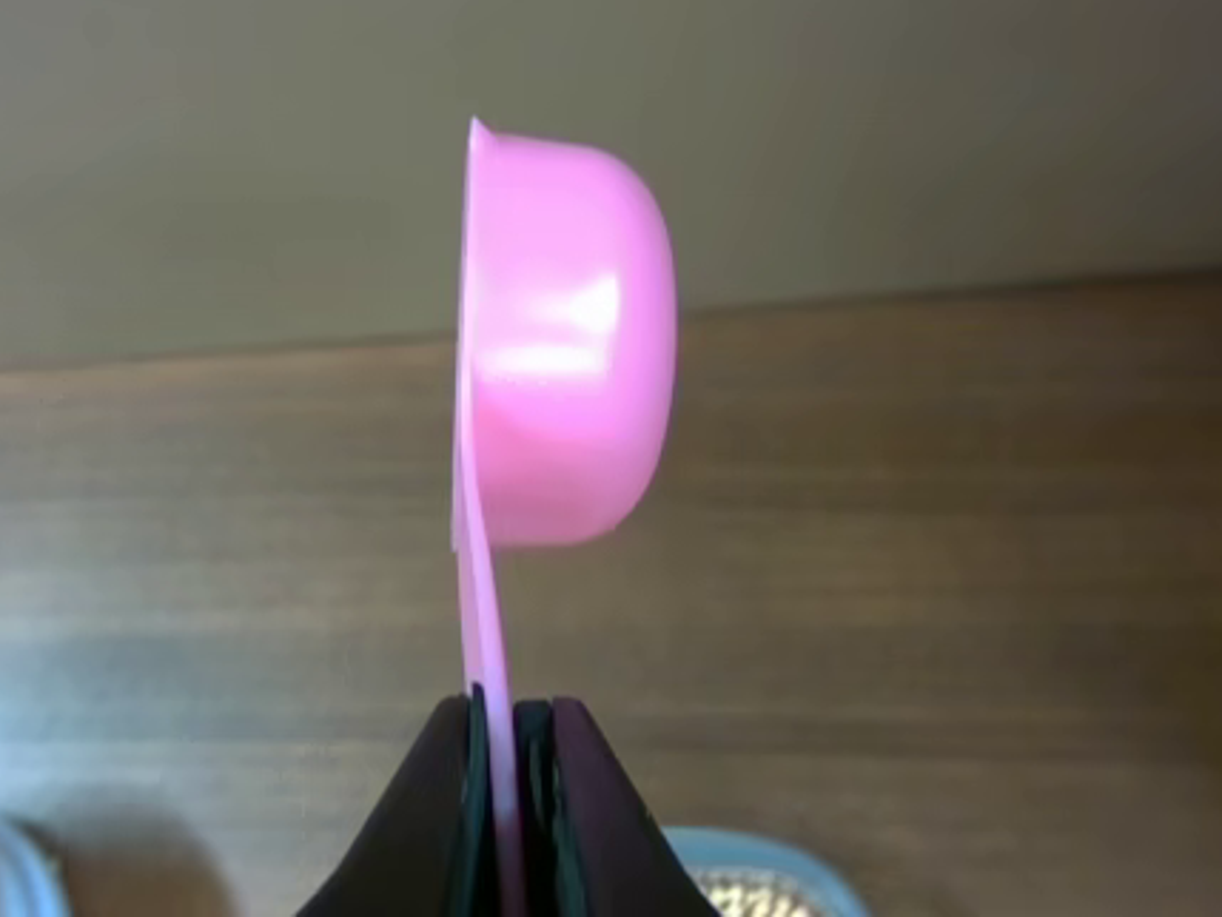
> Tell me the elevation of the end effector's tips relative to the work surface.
340 mm.
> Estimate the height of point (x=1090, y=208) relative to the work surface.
58 mm.
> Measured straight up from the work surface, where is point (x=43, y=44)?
223 mm.
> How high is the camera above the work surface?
438 mm.
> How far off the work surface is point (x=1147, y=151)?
96 mm.
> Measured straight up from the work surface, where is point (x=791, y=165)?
109 mm.
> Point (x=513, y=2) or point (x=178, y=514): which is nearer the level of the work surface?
Point (x=178, y=514).
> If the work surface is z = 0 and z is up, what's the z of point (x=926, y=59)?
166 mm.
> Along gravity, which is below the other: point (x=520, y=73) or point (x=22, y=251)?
Point (x=22, y=251).
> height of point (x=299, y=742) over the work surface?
0 mm.
